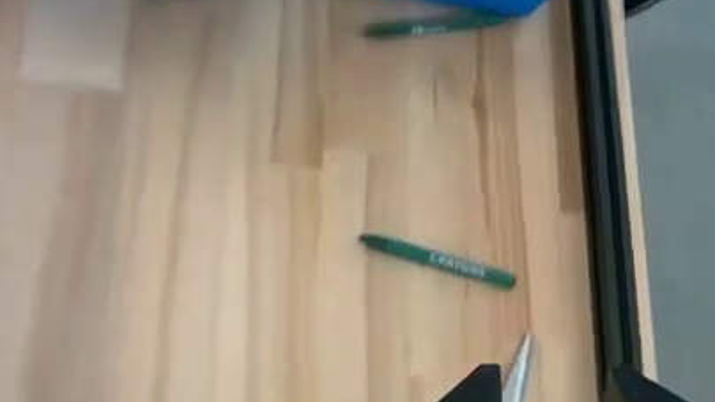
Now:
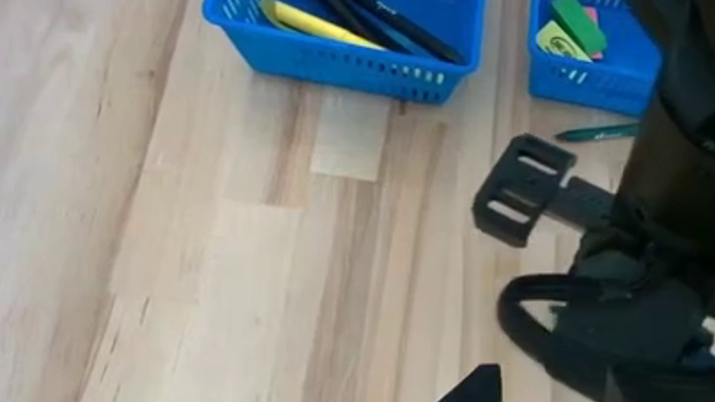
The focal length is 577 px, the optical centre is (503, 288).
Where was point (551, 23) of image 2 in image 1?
out of view
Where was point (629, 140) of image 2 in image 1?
[456, 37]
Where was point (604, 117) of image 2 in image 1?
[423, 6]
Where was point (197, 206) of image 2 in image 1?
out of view
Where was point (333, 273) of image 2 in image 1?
[64, 215]
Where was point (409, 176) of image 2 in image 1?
[167, 86]
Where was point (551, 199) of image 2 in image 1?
moved
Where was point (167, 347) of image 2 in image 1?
out of view
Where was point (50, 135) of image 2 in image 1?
out of view
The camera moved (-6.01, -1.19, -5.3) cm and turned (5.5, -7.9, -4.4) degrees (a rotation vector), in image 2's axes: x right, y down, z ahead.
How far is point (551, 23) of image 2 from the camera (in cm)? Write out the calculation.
In image 1: out of view, so can't triangulate
Estimated depth ≈ 41.0 cm
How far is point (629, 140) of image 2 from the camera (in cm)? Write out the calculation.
In image 1: (456, 37)
Lens distortion: small
With the camera's turn undone = (456, 37) rotated by (-5.5, 7.9, 4.4) degrees = (553, 101)
Shift in x = 553 - 629 = -76 px
Pixels from centre = 553 - 503 = 50 px
Depth = (focal length · move right - pixels from centre · move ahead) / shift = (577 · (-6.01) - 50 · (-5.3)) / (-76) = (-3467.77 - (-265)) / (-76) = -3202.77 / (-76) = 42.1 cm
